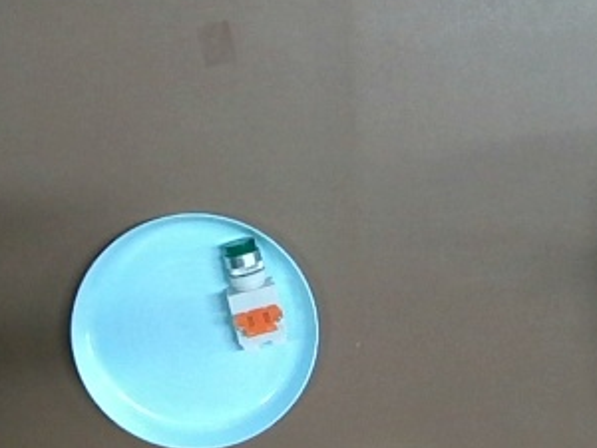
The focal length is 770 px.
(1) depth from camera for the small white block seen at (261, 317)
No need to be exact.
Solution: 56 centimetres or so.
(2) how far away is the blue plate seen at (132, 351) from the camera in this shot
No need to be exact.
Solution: Depth: 58 centimetres.
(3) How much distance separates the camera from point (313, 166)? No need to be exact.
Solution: It's about 57 centimetres away.
